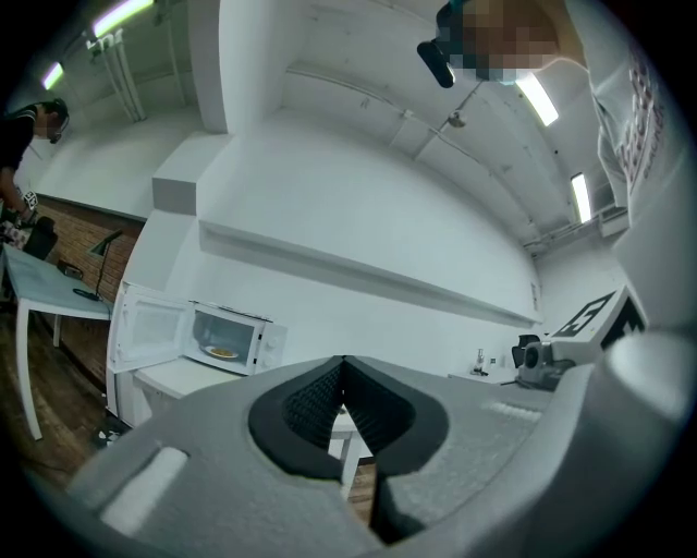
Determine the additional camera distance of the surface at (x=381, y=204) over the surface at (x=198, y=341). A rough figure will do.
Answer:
approximately 27 inches
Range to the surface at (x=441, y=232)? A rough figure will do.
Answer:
approximately 58 inches
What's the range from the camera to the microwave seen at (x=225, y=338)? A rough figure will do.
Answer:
approximately 30 inches
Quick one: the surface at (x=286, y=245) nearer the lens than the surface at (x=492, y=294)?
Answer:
yes
